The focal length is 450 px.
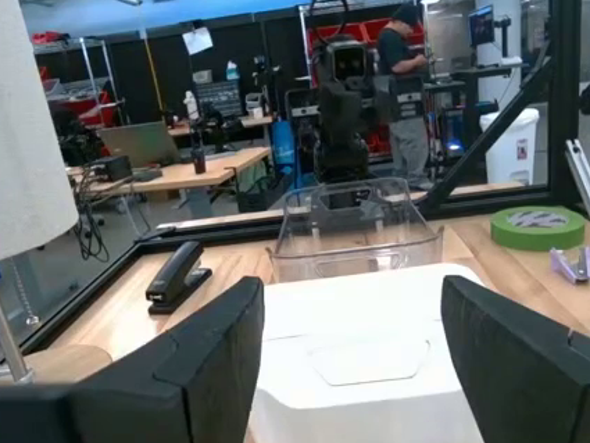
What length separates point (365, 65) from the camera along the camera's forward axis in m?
0.590

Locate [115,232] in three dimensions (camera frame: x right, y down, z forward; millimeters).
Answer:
(-1216, 76, 3115)

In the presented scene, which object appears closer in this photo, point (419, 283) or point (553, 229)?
point (419, 283)

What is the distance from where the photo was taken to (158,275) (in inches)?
23.19

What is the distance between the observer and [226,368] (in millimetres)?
76

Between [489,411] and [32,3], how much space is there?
4986mm

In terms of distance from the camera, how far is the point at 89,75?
392.6 centimetres

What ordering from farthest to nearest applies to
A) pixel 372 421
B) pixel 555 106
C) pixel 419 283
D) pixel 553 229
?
1. pixel 555 106
2. pixel 553 229
3. pixel 419 283
4. pixel 372 421

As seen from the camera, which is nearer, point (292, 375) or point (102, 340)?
point (292, 375)

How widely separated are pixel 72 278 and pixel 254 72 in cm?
216.9

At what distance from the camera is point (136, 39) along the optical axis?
3.862m

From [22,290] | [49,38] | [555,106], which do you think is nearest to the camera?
[555,106]

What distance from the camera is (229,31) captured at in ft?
12.562

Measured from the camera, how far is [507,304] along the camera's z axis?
3.38 inches

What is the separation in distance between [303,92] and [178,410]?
0.561 m

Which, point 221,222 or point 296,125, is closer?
point 296,125

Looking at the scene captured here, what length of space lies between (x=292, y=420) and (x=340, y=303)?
134mm

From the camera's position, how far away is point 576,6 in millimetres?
640

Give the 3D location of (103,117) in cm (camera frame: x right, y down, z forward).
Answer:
(-166.6, -90.8, 398.4)

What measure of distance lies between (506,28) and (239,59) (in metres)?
2.391

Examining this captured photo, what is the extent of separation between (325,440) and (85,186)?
82.83 inches

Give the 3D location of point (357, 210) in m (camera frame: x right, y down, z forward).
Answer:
(0.101, -0.018, 0.719)

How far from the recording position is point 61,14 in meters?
4.047
